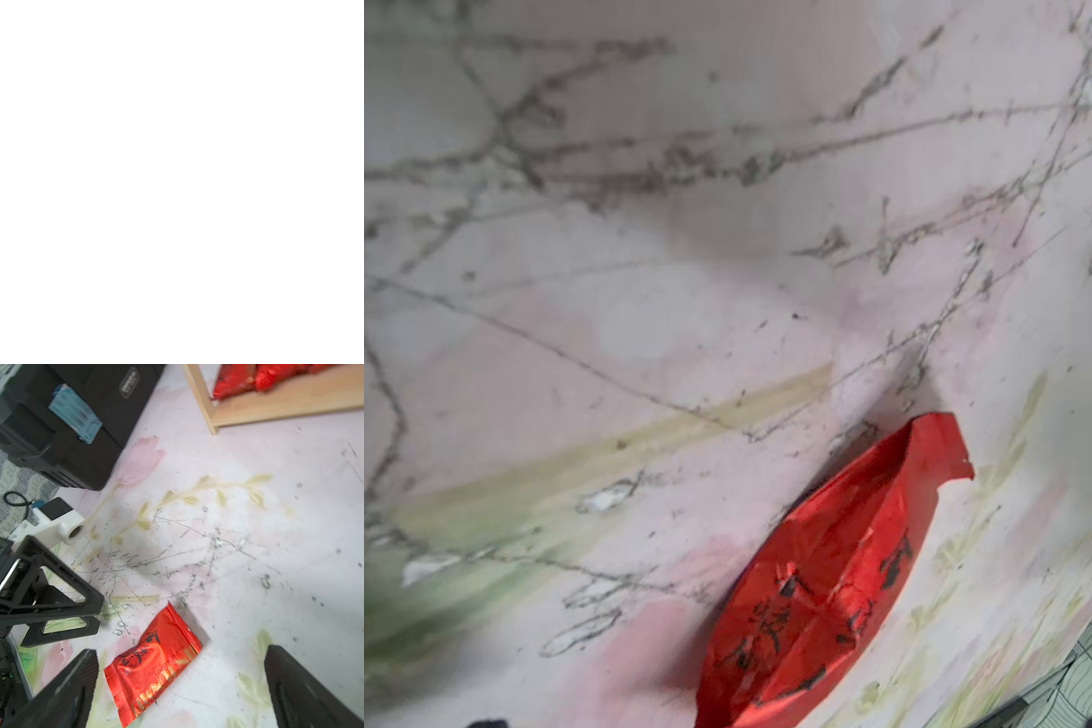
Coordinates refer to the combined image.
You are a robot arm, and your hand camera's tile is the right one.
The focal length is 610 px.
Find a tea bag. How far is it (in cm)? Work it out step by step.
Position in the image: (823, 603)
Endpoints: (752, 558), (868, 645)
Size in pixels = √((868 - 752)² + (645 - 558)²) = 145 px
Physical size ≈ 3.5 cm
Distance from the camera = focal length × physical size / size in pixels = 610 × 3.5 / 145 = 14.7 cm
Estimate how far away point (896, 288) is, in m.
0.132
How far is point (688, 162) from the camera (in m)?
0.085
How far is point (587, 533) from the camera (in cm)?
10.5
